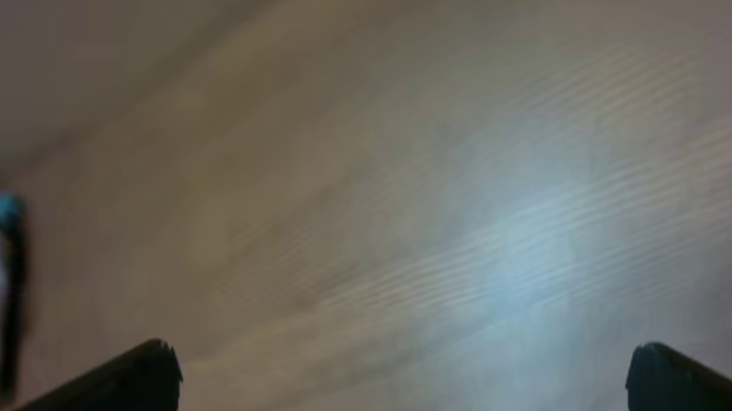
**Of the point at column 452, row 220 and the point at column 305, row 126, which one is farther from the camera? Reply in plain English.**
That would be the point at column 305, row 126.

**How much distance separates the camera from the point at column 706, row 31? Reply in plain English.**
0.385 meters.

**What's the range from the camera to the point at column 107, row 212? Reply in plain English.**
That's 0.674 meters.

**Please report the distance between the lens and the point at column 518, row 251. Reply in plain English.**
Roughly 0.426 meters.

**distance camera the point at column 327, row 226
Reply in plain English.**
Approximately 0.519 meters.

**How far is the point at column 706, row 31 to the point at column 452, row 220? Reply in plain English.**
~0.275 meters

**How far into the scene is the point at column 74, row 227, counting from the camera? Reply in plain English.**
I'd say 0.697 meters.

